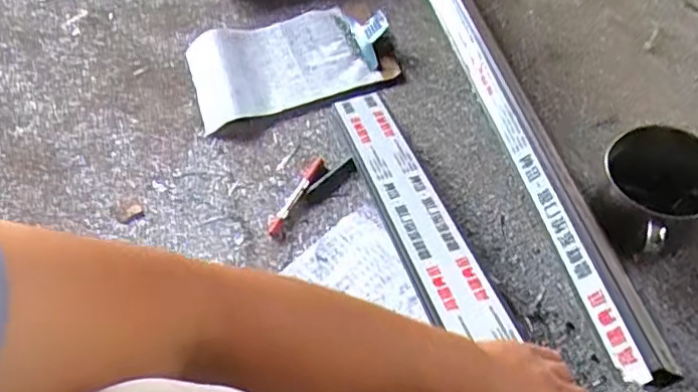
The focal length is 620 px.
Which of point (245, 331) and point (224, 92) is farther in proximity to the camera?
point (224, 92)

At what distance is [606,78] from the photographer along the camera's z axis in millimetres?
941

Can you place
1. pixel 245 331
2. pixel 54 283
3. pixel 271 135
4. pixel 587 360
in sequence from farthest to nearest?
pixel 271 135, pixel 587 360, pixel 245 331, pixel 54 283

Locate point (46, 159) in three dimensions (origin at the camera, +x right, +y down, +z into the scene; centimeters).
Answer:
(-44.6, -5.4, 91.2)

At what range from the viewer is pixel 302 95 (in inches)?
38.61

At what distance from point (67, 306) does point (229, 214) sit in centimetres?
58.7

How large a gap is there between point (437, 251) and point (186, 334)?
1.420 feet

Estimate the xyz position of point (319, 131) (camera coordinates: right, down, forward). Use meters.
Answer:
(-0.044, -0.097, 0.923)

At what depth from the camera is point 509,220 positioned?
0.802 meters

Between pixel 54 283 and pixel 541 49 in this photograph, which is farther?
pixel 541 49

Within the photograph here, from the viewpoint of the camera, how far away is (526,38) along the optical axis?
1006 mm

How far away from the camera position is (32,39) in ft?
3.436

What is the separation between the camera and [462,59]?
939 mm

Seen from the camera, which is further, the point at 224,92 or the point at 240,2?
the point at 240,2

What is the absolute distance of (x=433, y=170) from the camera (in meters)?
0.853

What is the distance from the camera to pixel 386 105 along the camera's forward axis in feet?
3.026

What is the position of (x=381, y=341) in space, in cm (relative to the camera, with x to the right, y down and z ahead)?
(2.1, 9.2, 39.3)

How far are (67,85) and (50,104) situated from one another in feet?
0.162

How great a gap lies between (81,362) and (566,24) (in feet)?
3.104

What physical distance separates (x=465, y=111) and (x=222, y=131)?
0.364 meters

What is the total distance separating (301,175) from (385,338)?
50.7 cm

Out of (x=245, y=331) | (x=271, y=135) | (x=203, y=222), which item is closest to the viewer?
(x=245, y=331)

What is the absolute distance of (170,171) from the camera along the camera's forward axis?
887 millimetres
